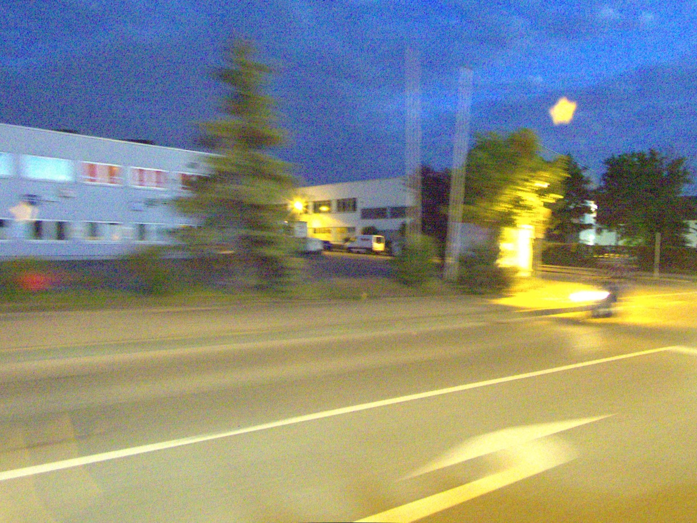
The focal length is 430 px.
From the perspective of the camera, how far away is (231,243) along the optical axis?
1018 cm

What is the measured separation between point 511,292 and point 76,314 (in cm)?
1295

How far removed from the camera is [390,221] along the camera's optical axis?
59.1 meters

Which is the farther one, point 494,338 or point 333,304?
point 333,304

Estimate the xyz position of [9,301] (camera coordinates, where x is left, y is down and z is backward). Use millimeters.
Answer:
(6309, 711, -8032)

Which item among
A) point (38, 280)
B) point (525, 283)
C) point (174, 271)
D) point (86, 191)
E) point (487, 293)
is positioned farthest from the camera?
point (86, 191)

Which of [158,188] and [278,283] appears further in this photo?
[158,188]

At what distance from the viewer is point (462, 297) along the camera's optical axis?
13162 mm

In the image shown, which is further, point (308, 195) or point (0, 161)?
point (0, 161)

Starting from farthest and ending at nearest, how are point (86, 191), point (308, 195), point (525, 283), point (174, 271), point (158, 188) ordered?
point (158, 188) > point (86, 191) > point (525, 283) > point (308, 195) > point (174, 271)

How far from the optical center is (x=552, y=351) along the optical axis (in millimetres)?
7181

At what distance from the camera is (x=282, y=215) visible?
10.2 meters

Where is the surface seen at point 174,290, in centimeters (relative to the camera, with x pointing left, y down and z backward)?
(396, 62, -980)

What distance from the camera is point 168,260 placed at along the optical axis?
941 cm

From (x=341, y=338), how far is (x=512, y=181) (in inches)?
422

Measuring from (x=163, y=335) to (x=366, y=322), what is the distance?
12.5 feet

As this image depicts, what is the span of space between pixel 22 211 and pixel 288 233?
19.1 m

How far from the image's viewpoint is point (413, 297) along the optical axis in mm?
12478

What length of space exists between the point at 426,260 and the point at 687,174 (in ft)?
145

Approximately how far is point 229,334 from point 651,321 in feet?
33.5

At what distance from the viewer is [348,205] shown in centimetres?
6454

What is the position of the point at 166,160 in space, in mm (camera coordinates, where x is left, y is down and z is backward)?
(11149, -5945, -26391)

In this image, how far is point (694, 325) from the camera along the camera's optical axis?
33.8 feet
